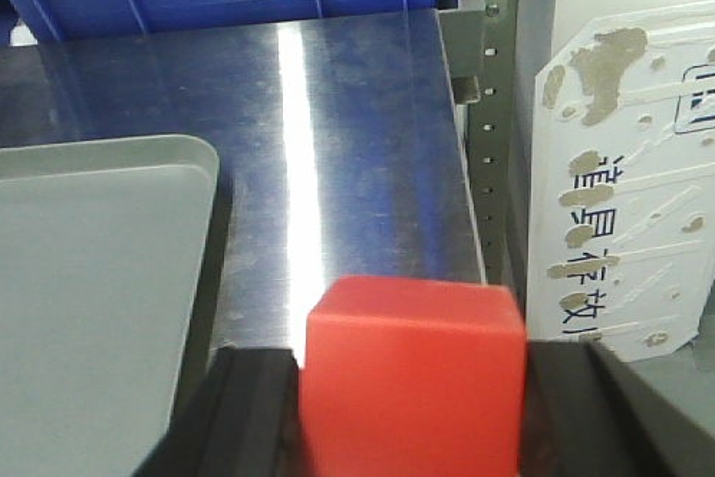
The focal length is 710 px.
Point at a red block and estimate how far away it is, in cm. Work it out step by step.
Location: (412, 375)
Edge pixels: (300, 400), (520, 417)
Apparent size = √((520 − 300)² + (417 − 400)²) = 221 px
Actual size ≈ 3.0 cm
Distance from the camera = focal length × actual size / apparent size = 710 × 3.0 / 221 = 9.6 cm
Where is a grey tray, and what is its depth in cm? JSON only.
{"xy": [78, 239], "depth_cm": 37.2}
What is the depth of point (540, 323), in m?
1.104
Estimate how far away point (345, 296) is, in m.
0.108
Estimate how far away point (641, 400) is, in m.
0.087
